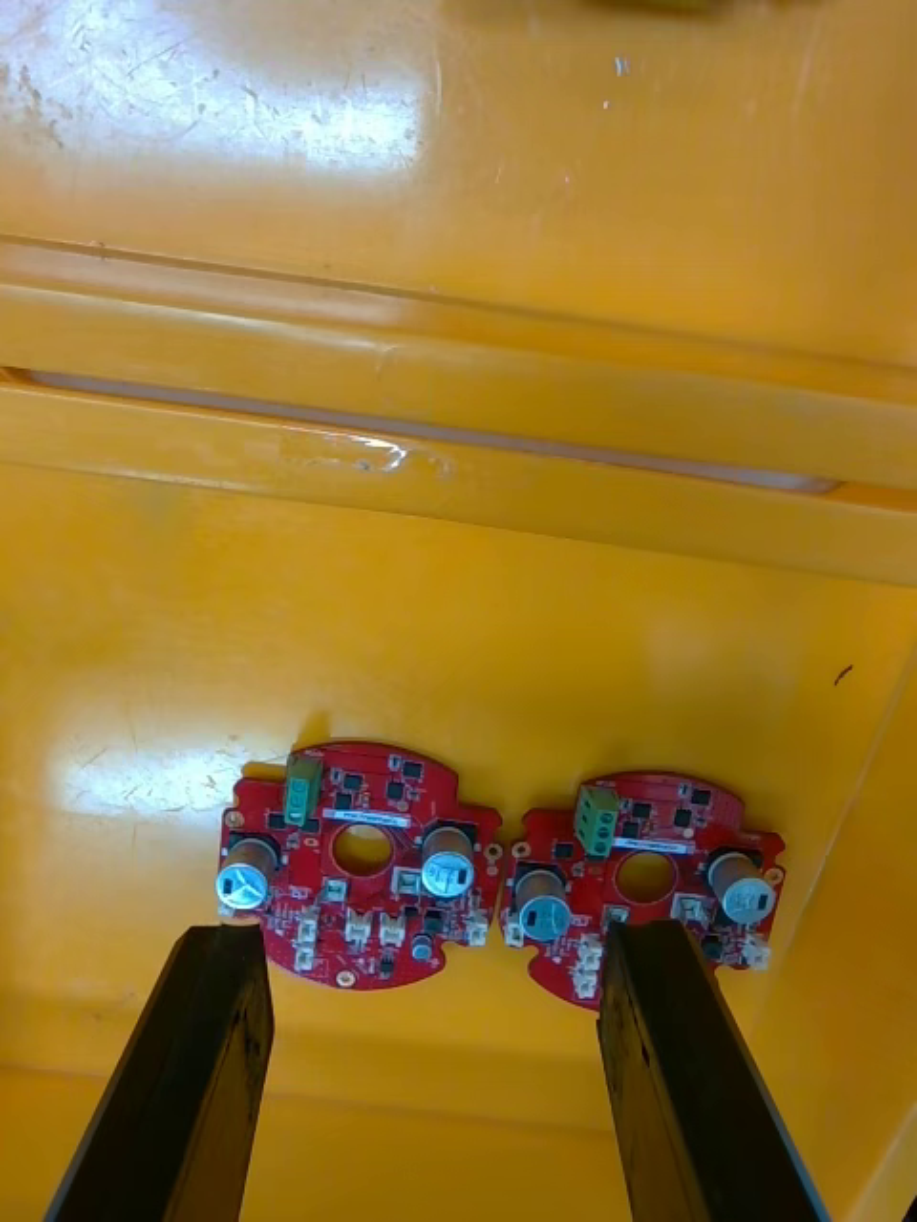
How much is the width of the boards?
Answer: About 90mm.
How far is the boards from where the picture was taken?
Answer: Maybe 248mm.
